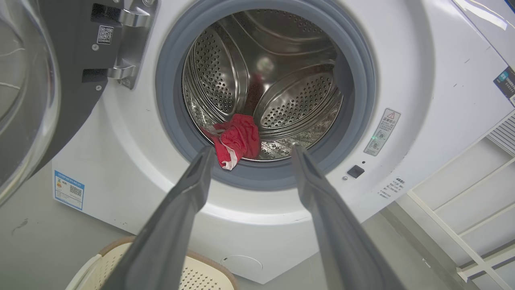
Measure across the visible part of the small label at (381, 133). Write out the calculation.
True size: about 8.0 cm
Opposite edges: (371, 154), (393, 111)
Size in the image = sqrt((393 - 371)^2 + (154 - 111)^2) = 48 px
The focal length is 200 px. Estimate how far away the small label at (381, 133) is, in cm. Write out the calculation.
Distance from the camera = focal length * true size / size in the image = 200 * 8.0 / 48 = 33.3 cm
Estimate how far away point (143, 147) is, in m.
0.375
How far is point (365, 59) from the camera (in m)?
0.266
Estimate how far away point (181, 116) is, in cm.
36.7
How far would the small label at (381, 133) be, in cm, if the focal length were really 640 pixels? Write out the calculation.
Distance from the camera = focal length * true size / size in the image = 640 * 8.0 / 48 = 106.7 cm
